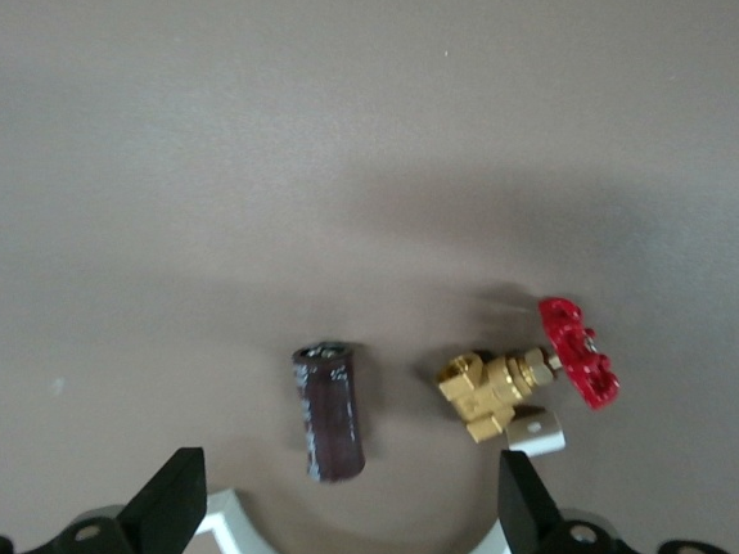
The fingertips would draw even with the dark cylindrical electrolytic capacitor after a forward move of 65 millimeters.
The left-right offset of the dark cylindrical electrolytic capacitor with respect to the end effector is 14 millimeters left.
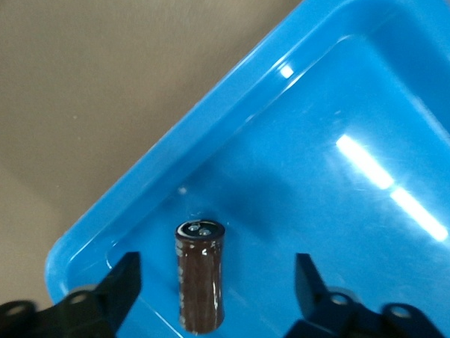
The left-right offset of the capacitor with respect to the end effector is 9 millimeters left.
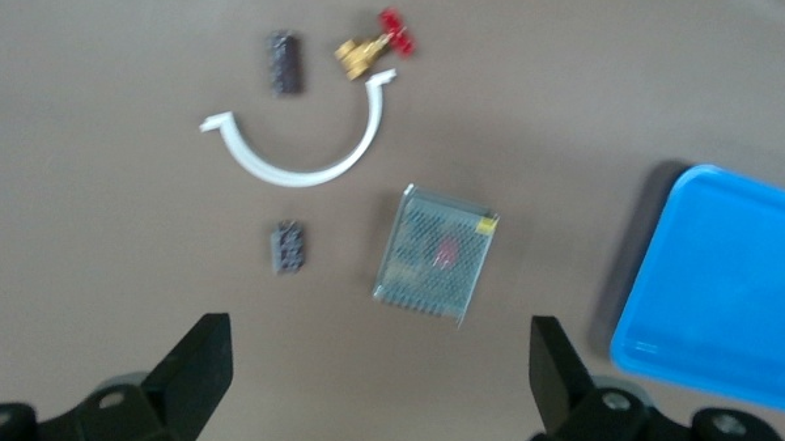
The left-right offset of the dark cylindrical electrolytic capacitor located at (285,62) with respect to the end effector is 119 millimeters left.
